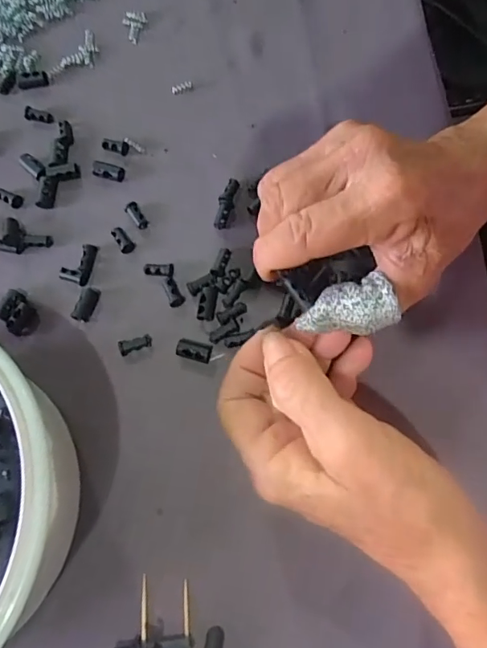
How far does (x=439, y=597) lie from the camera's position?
175mm

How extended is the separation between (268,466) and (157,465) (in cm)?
8.2

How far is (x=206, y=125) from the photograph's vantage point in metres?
0.313

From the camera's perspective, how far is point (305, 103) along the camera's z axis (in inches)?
12.49

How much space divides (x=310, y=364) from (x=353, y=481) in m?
0.045

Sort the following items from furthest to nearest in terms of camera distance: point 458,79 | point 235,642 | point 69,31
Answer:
point 458,79
point 69,31
point 235,642

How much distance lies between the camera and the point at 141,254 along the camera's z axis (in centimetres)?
28.8

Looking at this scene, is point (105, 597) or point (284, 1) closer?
point (105, 597)

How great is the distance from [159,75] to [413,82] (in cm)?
16.8

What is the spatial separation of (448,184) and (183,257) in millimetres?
147

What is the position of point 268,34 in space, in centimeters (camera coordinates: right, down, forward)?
(1.7, -20.0, 33.4)

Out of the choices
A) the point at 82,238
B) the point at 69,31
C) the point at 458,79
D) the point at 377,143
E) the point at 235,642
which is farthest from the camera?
the point at 458,79

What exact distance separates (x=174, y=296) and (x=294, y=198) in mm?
97

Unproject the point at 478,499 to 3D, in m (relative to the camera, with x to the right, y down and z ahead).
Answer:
(0.114, 0.085, 0.236)

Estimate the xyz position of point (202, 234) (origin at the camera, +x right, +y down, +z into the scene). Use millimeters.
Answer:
(-24, -53, 288)

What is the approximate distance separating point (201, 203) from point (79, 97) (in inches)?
4.58

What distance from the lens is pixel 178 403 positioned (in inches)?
10.37

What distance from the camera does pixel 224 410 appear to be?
0.718 ft

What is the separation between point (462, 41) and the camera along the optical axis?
48.0 cm

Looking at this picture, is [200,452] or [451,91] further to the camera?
[451,91]

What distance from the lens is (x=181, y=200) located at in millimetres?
297

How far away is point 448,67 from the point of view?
48.6 cm

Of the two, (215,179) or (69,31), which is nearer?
(215,179)
